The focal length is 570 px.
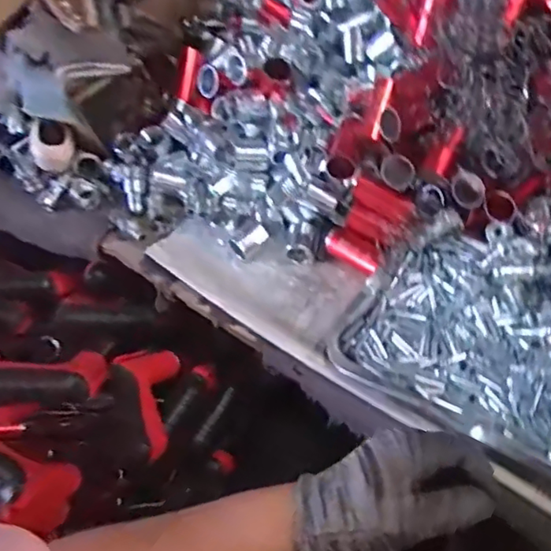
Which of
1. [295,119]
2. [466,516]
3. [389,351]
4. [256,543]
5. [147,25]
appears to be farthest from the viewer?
[147,25]

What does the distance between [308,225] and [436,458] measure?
29.8 cm

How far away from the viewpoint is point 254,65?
627mm

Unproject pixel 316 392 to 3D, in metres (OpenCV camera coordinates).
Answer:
(0.041, 0.110, 0.526)

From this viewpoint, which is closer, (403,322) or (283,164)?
(403,322)

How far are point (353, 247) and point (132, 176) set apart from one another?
0.871 feet

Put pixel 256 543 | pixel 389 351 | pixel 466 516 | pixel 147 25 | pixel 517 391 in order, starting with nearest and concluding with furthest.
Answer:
pixel 466 516, pixel 256 543, pixel 517 391, pixel 389 351, pixel 147 25

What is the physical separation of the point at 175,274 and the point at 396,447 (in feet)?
1.013

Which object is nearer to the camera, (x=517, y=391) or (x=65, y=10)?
(x=517, y=391)

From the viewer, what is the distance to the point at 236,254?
23.64 inches

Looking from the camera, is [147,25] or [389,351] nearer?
[389,351]

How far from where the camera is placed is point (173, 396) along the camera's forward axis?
0.645 metres

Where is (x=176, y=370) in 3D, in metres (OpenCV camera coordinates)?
(-0.105, 0.111, 0.673)

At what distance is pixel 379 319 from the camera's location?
0.502 meters

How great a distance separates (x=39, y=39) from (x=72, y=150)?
0.115 metres

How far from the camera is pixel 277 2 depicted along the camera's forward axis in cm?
67.6

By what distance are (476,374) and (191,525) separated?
246 mm

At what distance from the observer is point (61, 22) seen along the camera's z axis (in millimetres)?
624

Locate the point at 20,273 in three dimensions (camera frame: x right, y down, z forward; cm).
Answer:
(-29.8, 0.2, 77.2)

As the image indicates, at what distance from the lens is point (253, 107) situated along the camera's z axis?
0.623m

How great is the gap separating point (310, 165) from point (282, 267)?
10.6 centimetres

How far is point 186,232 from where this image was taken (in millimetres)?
633

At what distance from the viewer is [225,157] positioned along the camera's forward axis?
644 millimetres
